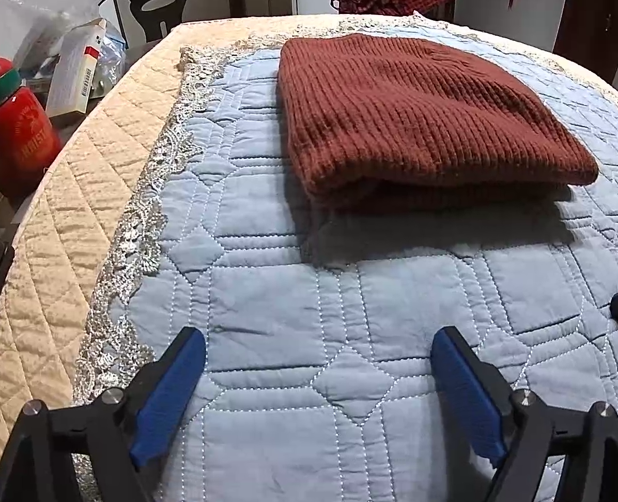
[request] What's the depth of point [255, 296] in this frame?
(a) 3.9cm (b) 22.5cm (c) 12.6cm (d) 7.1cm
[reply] c
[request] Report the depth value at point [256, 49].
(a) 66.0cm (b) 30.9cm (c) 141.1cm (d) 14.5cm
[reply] b
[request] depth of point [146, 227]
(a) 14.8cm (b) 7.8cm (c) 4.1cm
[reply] a
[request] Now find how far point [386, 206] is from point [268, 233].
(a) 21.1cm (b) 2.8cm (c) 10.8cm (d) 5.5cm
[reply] d
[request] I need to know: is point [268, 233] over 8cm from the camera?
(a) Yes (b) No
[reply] a
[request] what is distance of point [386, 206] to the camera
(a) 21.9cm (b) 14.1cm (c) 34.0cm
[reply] b
